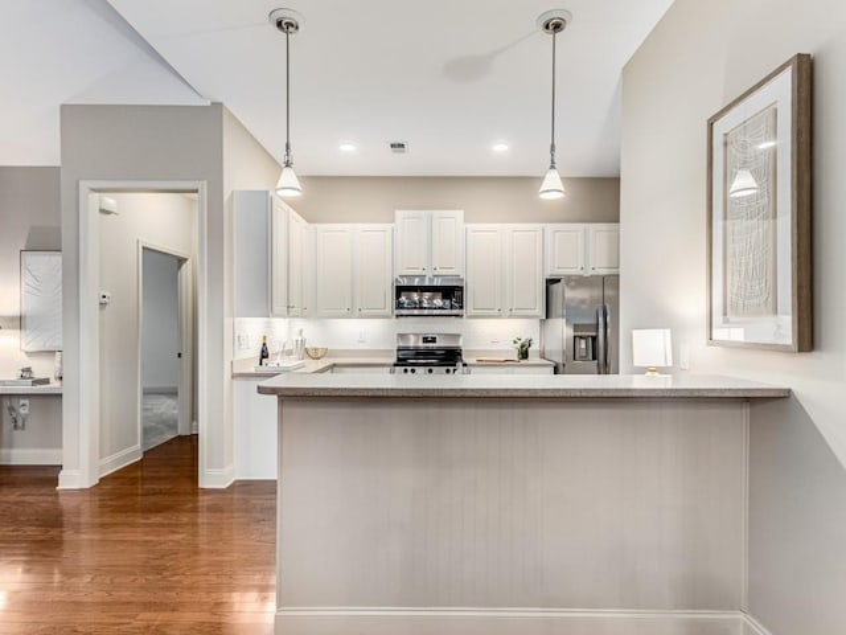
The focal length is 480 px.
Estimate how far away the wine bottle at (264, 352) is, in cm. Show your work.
Edges: (265, 335), (262, 365)
Actual span ≈ 27.2 cm
Apparent span = √((265 - 262)² + (365 - 335)²) = 30 px
Depth = focal length × actual span / apparent span = 480 × 27.2 / 30 = 435.2 cm
